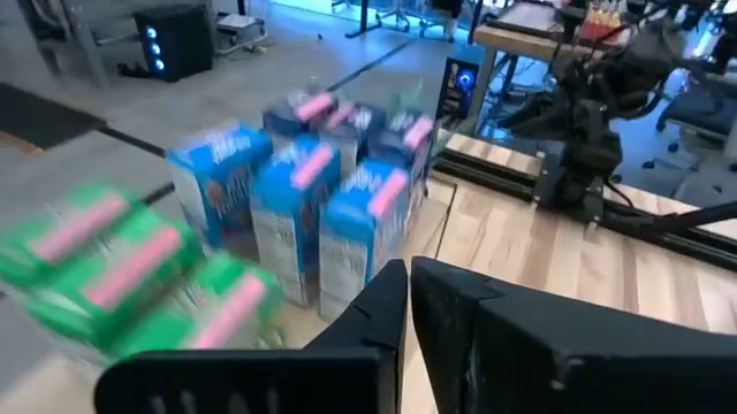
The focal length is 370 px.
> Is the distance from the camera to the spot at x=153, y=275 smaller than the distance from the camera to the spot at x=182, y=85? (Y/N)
Y
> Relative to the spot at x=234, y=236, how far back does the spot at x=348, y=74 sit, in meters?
Depth difference is 3.29 m.
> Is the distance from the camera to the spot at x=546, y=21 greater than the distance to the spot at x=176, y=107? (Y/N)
N
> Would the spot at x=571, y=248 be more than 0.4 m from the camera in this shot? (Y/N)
Y
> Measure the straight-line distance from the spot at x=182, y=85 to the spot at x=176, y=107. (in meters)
The distance is about 0.46 m.
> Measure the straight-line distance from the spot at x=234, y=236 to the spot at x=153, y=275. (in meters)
Around 0.12 m, point to point.
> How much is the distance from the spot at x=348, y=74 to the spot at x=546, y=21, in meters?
Best guess: 2.31 m.
